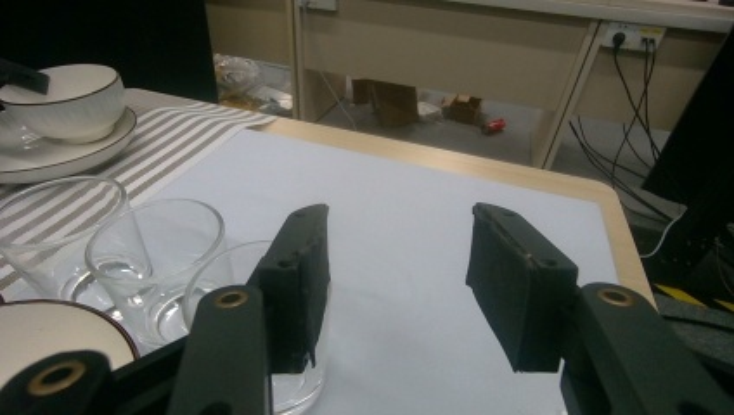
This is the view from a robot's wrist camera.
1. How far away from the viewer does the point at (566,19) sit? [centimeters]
135.0 cm
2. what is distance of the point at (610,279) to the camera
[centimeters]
32.5 cm
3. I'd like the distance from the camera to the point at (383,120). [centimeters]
207.9 cm
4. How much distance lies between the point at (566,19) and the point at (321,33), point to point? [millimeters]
984 mm
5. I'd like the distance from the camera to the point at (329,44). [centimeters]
168.9 cm
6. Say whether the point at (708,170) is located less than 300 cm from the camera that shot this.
yes
